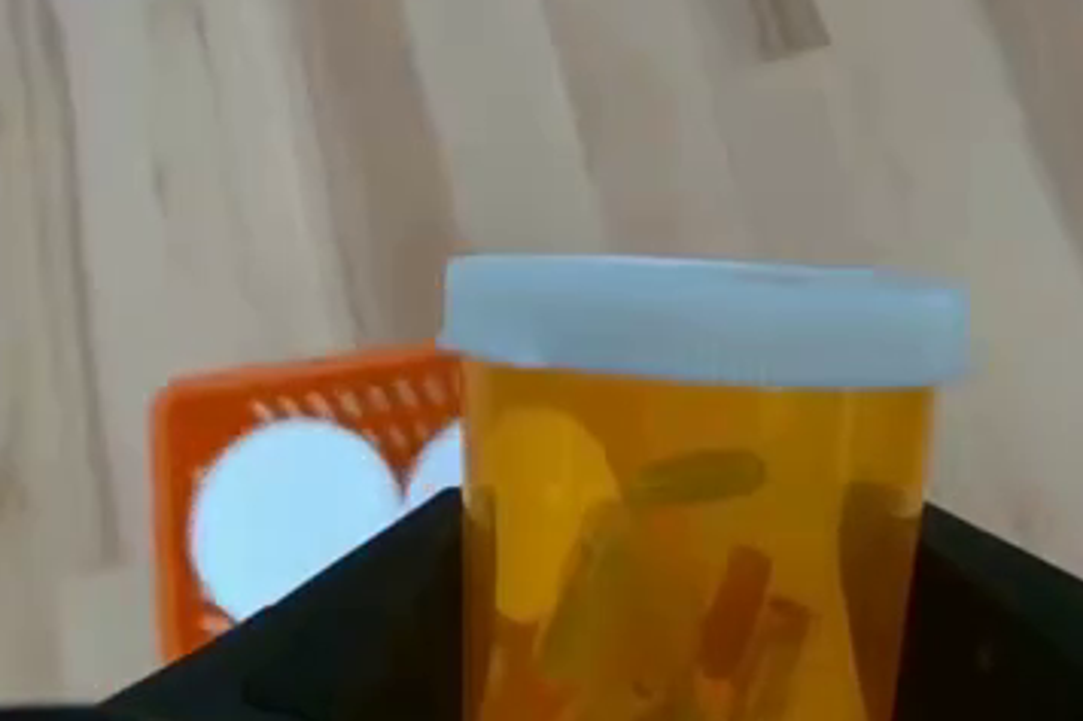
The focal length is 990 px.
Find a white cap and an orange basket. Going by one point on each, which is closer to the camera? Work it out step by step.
White cap: pixel (752, 323), depth ≈ 7.1 cm
Orange basket: pixel (381, 393), depth ≈ 22.8 cm
Compare the depths: 7.1 < 22.8
Answer: white cap
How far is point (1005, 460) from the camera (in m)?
0.28
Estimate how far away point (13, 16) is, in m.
0.32
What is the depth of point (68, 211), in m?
0.30
